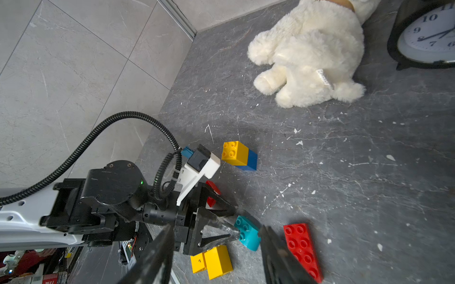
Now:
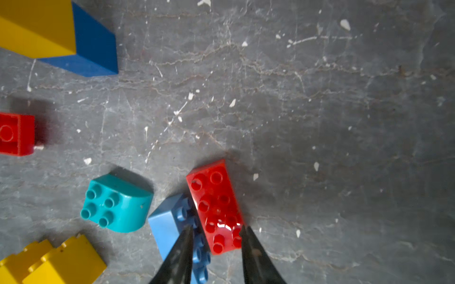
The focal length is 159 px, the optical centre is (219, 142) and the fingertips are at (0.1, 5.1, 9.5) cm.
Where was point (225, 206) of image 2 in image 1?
[304, 248]
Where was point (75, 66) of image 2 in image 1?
[242, 167]
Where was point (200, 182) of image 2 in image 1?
[290, 230]
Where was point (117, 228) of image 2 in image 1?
[245, 243]
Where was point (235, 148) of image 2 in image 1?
[315, 218]
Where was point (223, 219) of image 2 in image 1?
[303, 256]
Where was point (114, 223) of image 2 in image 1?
[245, 240]
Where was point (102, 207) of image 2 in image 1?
[240, 230]
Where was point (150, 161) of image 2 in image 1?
[264, 214]
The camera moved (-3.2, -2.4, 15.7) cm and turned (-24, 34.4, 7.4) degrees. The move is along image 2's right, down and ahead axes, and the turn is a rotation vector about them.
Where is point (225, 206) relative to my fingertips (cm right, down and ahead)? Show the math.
Match in image 1: (304, 248)
Lens distortion: small, but non-square pixels can throw off triangulation
Depth by eye: about 12.1 cm
Right of the camera: about 0.5 cm
Down from the camera: about 4.5 cm
From the fingertips = (right, down, depth) - fingertips = (0.5, 4.5, 12.1) - (0.1, 5.1, 9.5) = (0.4, -0.6, 2.6) cm
Is that point where the fingertips would close? no
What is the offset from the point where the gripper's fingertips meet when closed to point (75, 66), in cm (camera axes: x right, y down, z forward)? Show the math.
Match in image 1: (242, 167)
Lens distortion: small
Without the rotation = (242, 167) rotated by (24, -34.4, -7.4) degrees = (137, 100)
Shift in x = 137 - 75 = 62 px
Pixels from centre = 137 - 219 = -82 px
Depth = (focal length * move right - pixels from centre * move ahead) / shift = (159 * (-3.2) - (-82) * 15.7) / 62 = (-508.8 - (-1287.4)) / 62 = 778.6 / 62 = 12.6 cm
Right of the camera: about -11.4 cm
Down from the camera: about -5.6 cm
From the fingertips = (right, down, depth) - fingertips = (-11.4, -5.6, 12.6) - (0.1, 5.1, 9.5) = (-11.5, -10.7, 3.1) cm
Is that point where the fingertips would close? no
